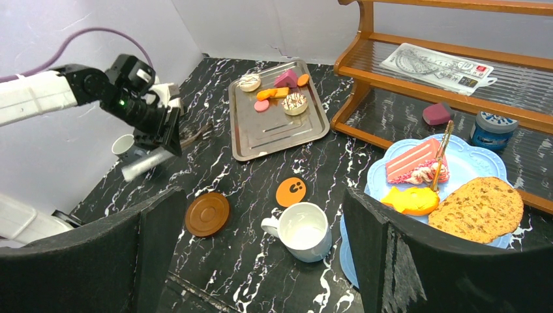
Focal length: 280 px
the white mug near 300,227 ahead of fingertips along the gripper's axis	0.158 m
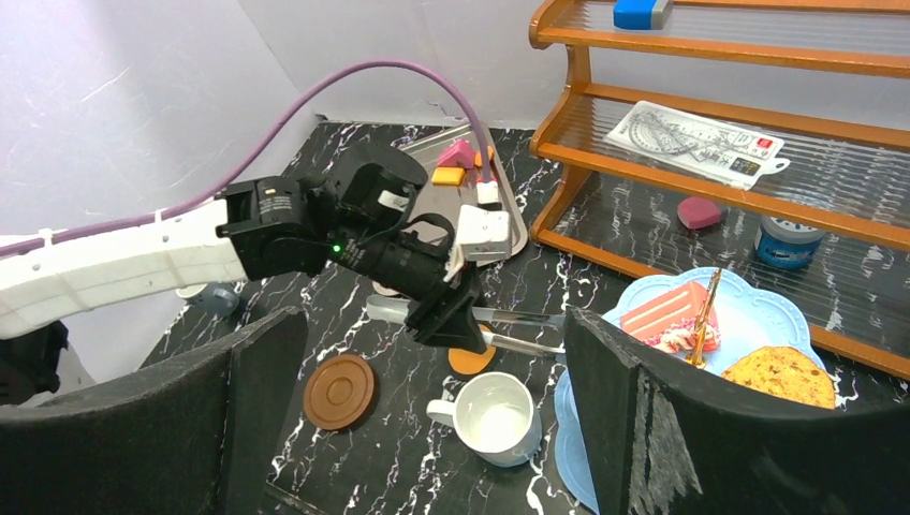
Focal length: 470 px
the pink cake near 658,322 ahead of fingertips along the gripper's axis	0.107 m
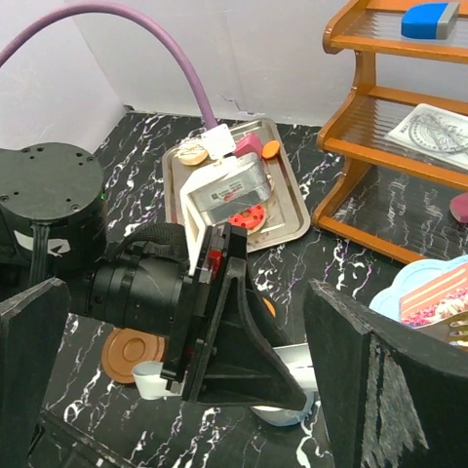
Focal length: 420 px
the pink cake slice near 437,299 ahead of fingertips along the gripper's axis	0.101 m
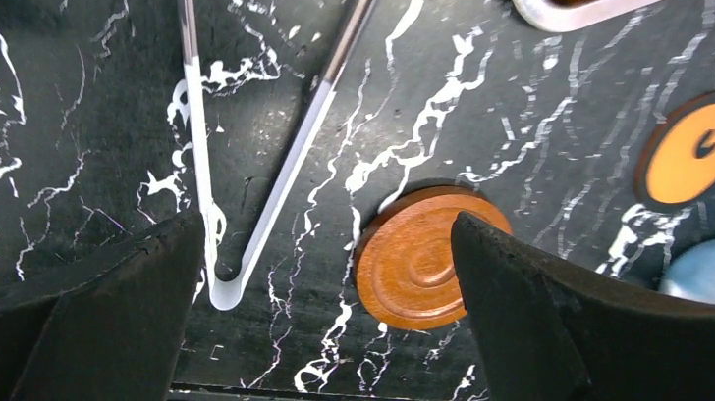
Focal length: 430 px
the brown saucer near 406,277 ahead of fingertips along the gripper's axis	0.044 m
